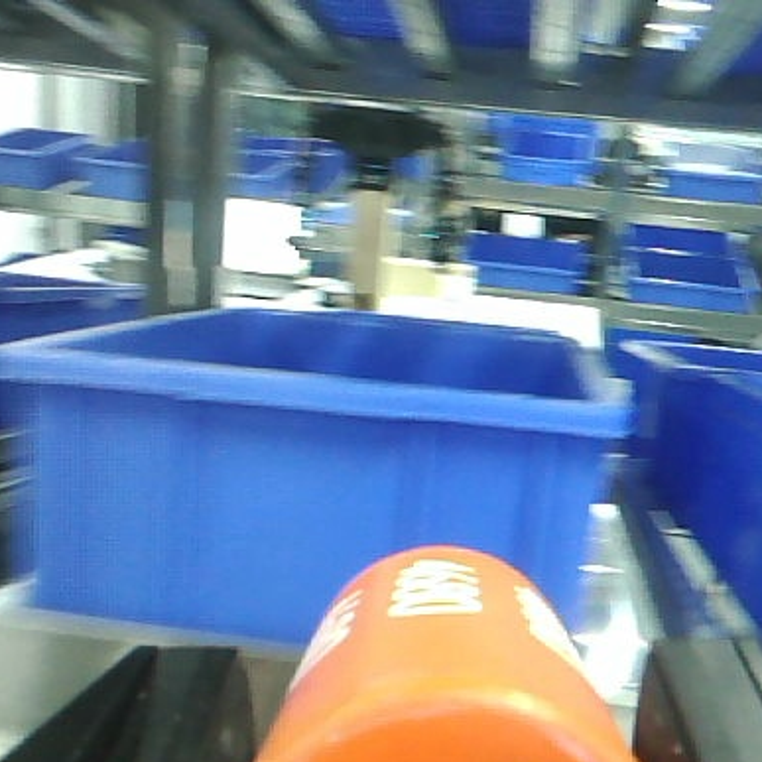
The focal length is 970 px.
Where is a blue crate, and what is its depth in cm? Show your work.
Pixel: (286, 447)
Edges: (34, 472), (603, 483)
Size in pixels = sqrt((603 - 34)^2 + (483 - 472)^2) = 569 px
Real size ≈ 31.7 cm
Distance = focal length * real size / size in pixels = 970 * 31.7 / 569 = 54.0 cm
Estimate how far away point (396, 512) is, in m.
0.531
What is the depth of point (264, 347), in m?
0.968
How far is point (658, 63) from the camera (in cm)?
120.1
